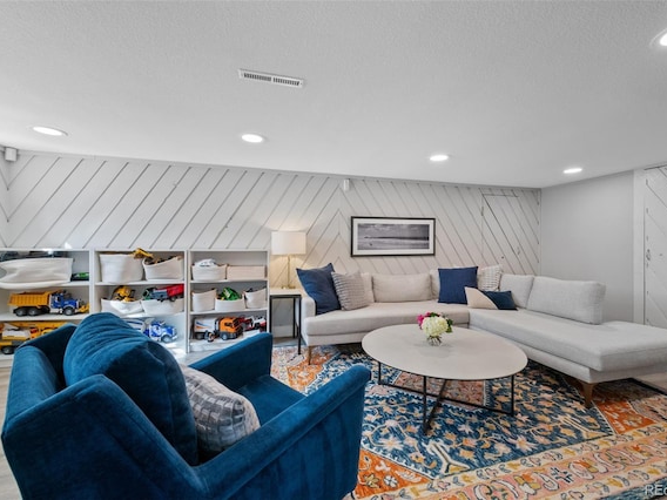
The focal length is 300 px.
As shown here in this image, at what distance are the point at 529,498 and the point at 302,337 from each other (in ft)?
8.23

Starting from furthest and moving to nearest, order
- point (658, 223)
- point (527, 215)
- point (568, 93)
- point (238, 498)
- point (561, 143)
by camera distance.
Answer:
point (527, 215) → point (658, 223) → point (561, 143) → point (568, 93) → point (238, 498)

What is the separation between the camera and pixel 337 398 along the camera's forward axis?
3.79 feet

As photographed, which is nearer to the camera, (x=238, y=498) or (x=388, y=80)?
(x=238, y=498)

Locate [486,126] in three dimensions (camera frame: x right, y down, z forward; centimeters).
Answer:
(118, -95, 225)

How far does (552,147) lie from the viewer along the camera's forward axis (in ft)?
8.83

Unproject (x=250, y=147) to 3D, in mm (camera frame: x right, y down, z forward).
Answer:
(-772, -972, 2869)

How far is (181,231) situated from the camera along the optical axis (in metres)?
3.59

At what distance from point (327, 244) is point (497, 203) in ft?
9.28

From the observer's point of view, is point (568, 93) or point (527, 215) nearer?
point (568, 93)

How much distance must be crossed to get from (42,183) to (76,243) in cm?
68

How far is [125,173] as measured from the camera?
344 cm

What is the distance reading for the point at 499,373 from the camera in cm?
176

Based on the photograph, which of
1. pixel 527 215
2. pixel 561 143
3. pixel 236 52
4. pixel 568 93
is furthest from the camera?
pixel 527 215

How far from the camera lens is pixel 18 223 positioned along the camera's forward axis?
10.5 ft

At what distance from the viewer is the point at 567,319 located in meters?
2.84

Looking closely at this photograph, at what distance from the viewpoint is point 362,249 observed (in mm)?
4170

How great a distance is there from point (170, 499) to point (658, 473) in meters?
2.27

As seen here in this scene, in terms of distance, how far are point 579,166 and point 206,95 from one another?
12.7 feet

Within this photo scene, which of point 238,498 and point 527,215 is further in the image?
point 527,215

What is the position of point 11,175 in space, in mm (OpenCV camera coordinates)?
(-3243, -754, 3169)

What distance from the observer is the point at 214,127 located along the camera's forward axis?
93.7 inches

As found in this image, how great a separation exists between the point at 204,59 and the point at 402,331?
2.34m
